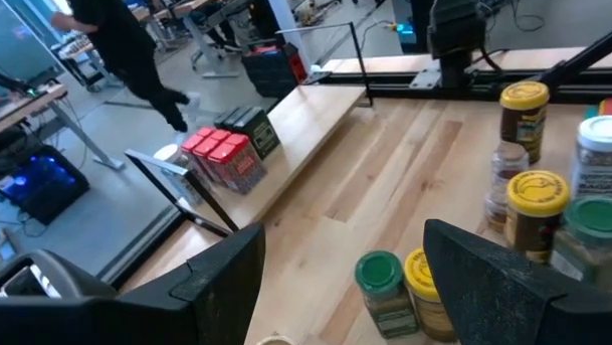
Checking the surface at x=542, y=229 against the surface at x=415, y=200, the one with less depth is the surface at x=542, y=229.
A straight line from the surface at x=542, y=229 to the surface at x=310, y=188 would be 354 millimeters long.
The camera depth at the surface at x=267, y=175 is 575 millimeters.
The estimated depth of the surface at x=215, y=331 from the camera is 67 millimeters.
